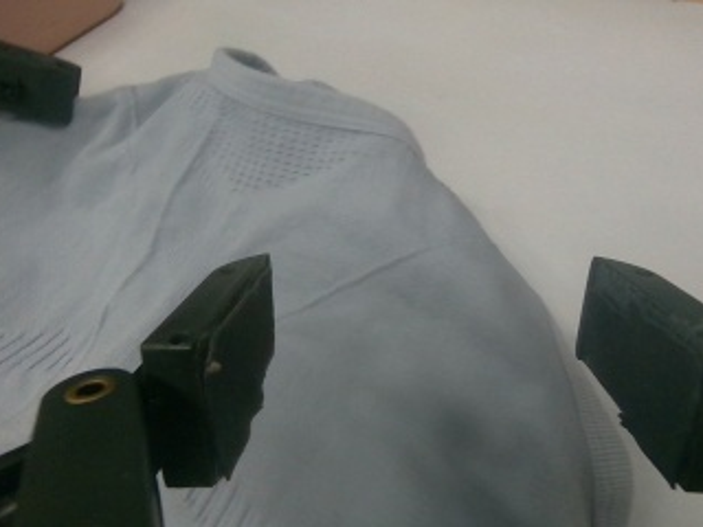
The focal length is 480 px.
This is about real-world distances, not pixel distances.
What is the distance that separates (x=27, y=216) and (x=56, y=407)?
21.5cm

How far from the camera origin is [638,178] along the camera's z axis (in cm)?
21.6

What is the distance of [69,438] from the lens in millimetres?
58

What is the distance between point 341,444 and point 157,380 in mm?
91

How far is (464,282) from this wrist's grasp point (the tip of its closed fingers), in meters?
0.06

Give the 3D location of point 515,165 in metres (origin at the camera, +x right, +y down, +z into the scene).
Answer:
(0.082, -0.049, 0.234)

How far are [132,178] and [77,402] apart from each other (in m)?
0.20

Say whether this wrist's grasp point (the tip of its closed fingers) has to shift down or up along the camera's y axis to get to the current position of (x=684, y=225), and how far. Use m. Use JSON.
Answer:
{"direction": "up", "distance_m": 0.023}

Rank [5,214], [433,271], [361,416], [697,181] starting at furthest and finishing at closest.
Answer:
[5,214]
[697,181]
[433,271]
[361,416]

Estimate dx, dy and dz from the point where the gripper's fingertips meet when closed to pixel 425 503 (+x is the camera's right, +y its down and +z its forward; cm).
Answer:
(0.5, 5.9, 1.6)

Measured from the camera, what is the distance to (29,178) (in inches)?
9.62

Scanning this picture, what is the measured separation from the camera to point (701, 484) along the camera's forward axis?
0.222 feet

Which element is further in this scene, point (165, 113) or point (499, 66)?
point (499, 66)

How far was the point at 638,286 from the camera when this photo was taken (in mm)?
79

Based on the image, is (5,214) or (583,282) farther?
(5,214)

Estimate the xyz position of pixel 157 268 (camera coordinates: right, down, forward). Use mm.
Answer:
(-84, 2, 212)

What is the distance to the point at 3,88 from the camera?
23.6cm

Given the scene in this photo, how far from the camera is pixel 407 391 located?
15.7 cm

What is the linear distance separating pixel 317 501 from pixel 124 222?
0.522 feet

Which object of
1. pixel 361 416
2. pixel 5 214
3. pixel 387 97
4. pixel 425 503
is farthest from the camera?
pixel 387 97

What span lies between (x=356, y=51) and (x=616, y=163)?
0.597 ft

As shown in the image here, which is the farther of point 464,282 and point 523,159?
point 523,159

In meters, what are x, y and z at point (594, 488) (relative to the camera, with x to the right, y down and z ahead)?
(0.070, 0.065, 0.133)

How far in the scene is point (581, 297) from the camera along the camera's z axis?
186 millimetres

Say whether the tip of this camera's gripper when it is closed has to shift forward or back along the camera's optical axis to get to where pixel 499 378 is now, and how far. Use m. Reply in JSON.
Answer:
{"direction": "forward", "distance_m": 0.039}

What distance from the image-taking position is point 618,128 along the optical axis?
0.24m
